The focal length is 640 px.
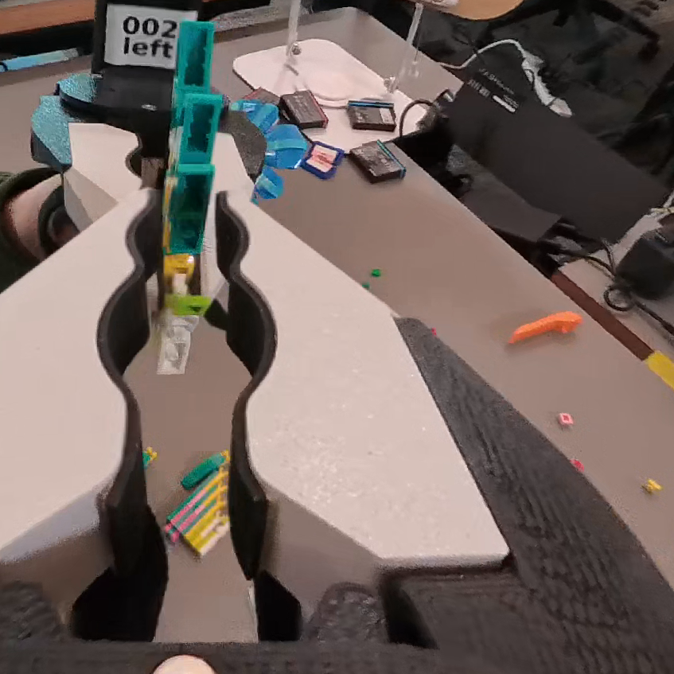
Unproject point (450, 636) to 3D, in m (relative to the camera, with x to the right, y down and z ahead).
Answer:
(0.009, 0.026, 0.065)

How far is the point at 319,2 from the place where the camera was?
1141mm

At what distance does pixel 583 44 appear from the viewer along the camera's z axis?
8.430 ft

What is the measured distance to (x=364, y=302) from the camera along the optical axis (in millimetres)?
102

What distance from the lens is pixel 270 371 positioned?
0.088 metres

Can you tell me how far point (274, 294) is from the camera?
101 mm

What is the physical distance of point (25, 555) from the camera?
0.206 ft

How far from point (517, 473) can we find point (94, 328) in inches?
2.25

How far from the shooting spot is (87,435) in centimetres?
7.4

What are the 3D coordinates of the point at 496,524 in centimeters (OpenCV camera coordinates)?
(1.5, 1.9, 7.6)

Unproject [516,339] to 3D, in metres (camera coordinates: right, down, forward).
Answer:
(0.142, -0.005, 0.601)

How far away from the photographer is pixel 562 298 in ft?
2.154

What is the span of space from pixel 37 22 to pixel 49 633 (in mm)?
794

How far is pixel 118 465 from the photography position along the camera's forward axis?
7.2cm

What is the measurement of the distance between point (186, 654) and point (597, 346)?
24.24 inches
